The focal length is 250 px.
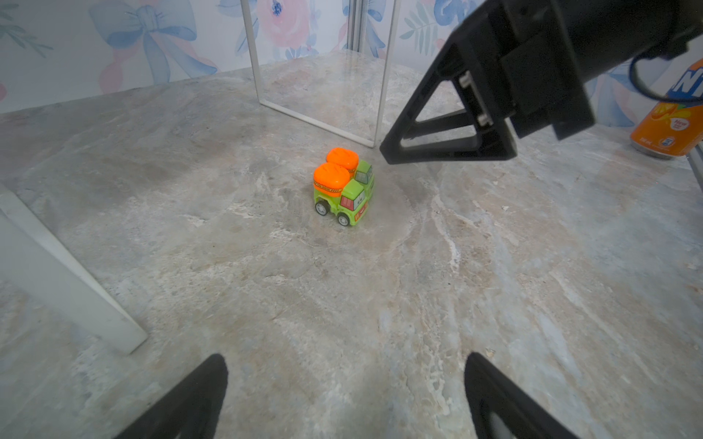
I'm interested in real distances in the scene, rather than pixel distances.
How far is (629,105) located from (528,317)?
56.1cm

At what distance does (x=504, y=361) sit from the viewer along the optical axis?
15.1cm

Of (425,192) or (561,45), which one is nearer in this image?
(561,45)

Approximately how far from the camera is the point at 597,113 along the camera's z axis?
48.9 centimetres

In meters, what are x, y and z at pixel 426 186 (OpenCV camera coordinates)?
(0.089, -0.038, 0.271)

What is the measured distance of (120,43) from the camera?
1.231 ft

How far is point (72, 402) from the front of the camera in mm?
120

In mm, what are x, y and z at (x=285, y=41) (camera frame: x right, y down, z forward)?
(-143, -402, 579)

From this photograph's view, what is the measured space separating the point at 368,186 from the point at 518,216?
157 millimetres

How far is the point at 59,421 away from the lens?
0.12 m

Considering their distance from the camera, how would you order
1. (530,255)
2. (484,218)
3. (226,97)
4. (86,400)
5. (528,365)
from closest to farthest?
1. (86,400)
2. (528,365)
3. (530,255)
4. (484,218)
5. (226,97)

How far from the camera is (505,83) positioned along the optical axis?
11.4 centimetres

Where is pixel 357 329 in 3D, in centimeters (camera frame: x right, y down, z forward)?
(0.7, 6.3, 15.7)

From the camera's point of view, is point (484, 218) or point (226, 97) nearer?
point (484, 218)

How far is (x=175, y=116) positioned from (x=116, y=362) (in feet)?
1.00

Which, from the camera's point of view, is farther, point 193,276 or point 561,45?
point 193,276

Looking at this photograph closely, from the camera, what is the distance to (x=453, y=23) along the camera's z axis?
0.58m

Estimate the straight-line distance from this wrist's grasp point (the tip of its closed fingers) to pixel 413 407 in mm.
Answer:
66

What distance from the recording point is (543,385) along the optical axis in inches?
5.68

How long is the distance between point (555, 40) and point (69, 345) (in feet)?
0.90

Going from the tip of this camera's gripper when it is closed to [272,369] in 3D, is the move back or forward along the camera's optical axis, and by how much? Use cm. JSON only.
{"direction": "forward", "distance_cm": 4.4}

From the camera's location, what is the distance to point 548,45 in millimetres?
99

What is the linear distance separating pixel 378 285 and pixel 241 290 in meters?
0.10

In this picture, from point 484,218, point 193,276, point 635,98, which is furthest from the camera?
point 635,98

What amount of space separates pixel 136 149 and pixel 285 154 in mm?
163

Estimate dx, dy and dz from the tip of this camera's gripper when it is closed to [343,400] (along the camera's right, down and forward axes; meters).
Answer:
(0.000, 0.037, 0.036)

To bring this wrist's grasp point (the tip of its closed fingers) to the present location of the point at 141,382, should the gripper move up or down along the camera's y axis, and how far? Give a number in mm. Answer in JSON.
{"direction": "down", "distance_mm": 26}
